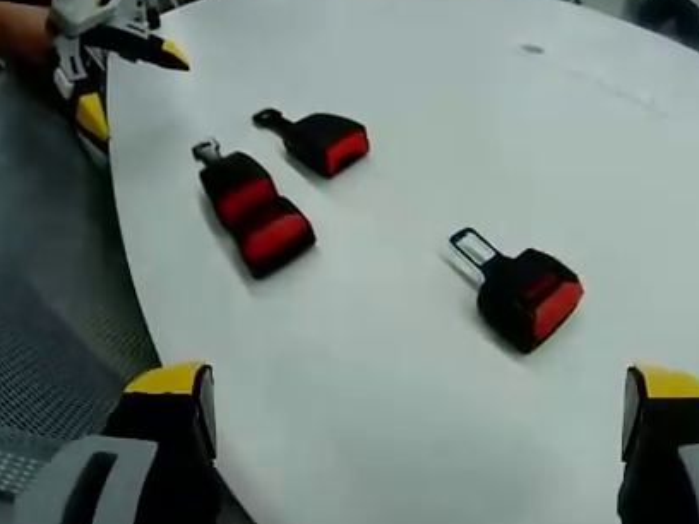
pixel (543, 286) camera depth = 18.2 cm
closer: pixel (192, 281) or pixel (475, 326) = pixel (475, 326)
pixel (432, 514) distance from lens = 14.5 cm
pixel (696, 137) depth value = 30.7 cm
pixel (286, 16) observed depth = 78.7 cm
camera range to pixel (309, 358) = 21.2 cm
